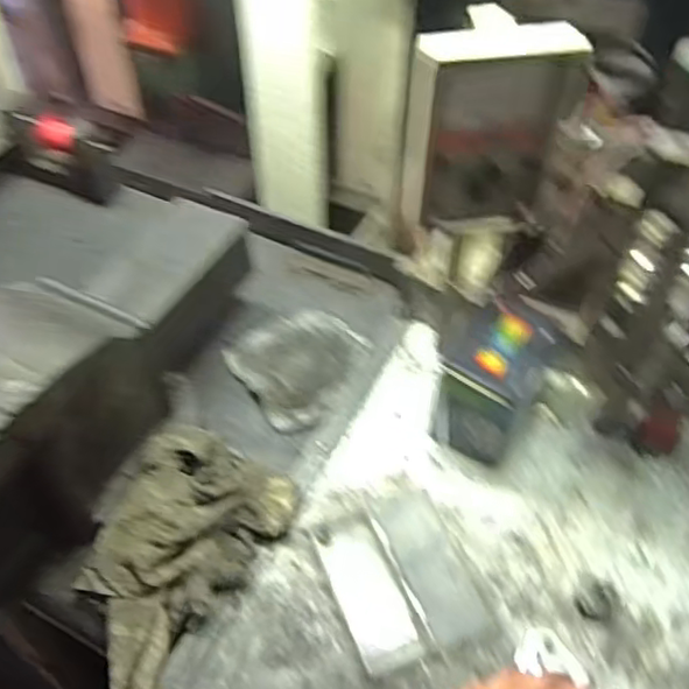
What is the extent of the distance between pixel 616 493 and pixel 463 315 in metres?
0.25

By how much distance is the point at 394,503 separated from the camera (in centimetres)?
79.6

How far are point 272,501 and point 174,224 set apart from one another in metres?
0.41

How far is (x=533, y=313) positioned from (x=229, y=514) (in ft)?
1.26

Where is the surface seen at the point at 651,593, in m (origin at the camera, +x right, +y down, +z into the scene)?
(0.297, 0.247, 0.737)

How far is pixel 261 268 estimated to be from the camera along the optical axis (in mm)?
1069

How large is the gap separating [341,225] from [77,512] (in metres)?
0.90

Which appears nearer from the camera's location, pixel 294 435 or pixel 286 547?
pixel 286 547

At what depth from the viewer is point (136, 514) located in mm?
727

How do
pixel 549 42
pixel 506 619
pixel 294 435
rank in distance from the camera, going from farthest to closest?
pixel 294 435
pixel 506 619
pixel 549 42

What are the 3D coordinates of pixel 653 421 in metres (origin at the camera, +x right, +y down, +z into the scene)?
(0.335, 0.088, 0.832)

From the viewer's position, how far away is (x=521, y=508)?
798mm

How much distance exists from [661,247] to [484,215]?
15.5 centimetres

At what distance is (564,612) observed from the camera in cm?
72.7

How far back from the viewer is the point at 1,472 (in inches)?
23.05

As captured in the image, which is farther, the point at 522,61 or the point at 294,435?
the point at 294,435

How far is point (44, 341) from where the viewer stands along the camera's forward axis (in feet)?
2.11

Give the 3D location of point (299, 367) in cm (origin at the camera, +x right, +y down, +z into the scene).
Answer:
(-6.2, 3.3, 94.8)

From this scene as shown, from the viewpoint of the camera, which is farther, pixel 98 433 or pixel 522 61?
pixel 98 433

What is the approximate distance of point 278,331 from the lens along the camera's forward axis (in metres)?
0.99

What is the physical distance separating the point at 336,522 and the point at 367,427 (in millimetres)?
129

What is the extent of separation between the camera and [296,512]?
785 millimetres

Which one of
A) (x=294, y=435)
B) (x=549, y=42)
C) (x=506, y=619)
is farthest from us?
(x=294, y=435)
